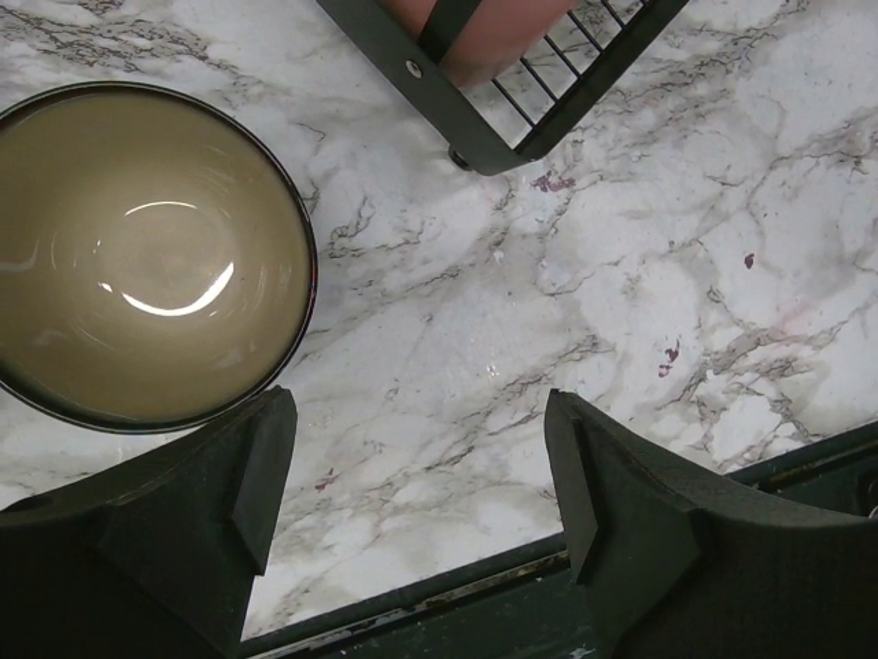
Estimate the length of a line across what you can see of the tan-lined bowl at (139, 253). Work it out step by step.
True size ~ 12.3 cm
Edge pixels: (159, 88), (159, 433)
Size in pixels = 433 - 88 = 345 px
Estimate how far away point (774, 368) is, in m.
0.360
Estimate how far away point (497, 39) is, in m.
0.198
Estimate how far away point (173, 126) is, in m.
0.195
